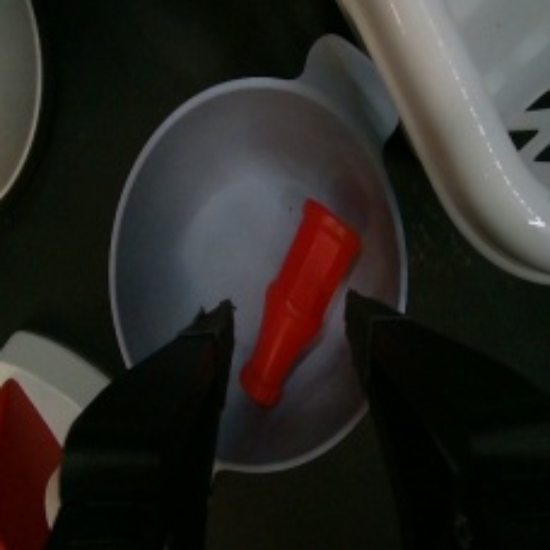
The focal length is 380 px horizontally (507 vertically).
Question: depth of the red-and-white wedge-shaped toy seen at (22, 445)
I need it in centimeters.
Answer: 18.0 cm

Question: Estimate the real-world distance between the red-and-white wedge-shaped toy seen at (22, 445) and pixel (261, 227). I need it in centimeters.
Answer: 14.0 cm

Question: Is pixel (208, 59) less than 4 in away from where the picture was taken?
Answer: No

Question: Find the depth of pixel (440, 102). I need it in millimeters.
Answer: 88 mm

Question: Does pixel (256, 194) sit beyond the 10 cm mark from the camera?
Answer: Yes

